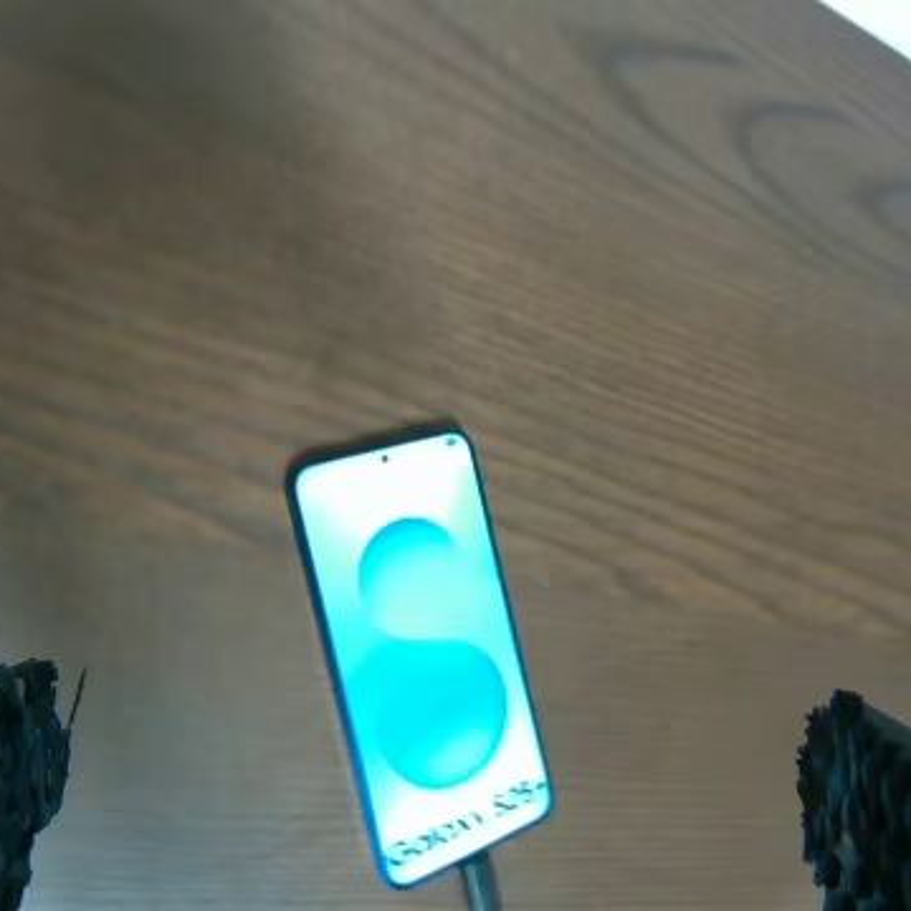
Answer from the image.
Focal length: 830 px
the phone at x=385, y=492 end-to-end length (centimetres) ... 16
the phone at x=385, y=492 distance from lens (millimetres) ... 302
